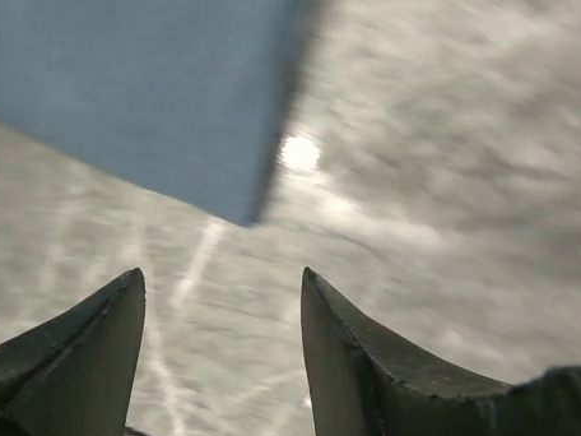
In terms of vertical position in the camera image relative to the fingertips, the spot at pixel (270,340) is further down.
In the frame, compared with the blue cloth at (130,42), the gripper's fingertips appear lower.
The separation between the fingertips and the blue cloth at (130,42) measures 117 millimeters.
